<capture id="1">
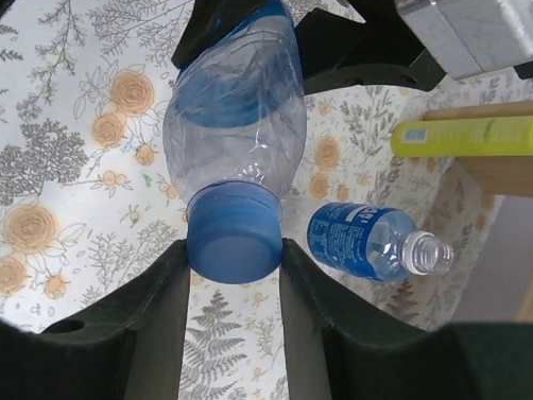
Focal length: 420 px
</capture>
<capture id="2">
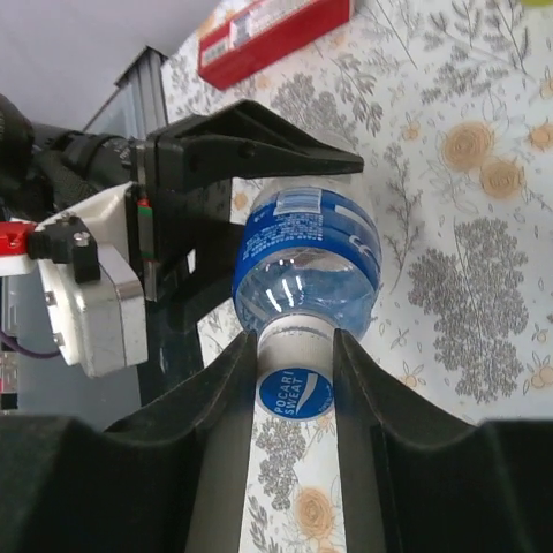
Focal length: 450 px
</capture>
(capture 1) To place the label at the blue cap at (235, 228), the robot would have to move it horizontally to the left in the image.
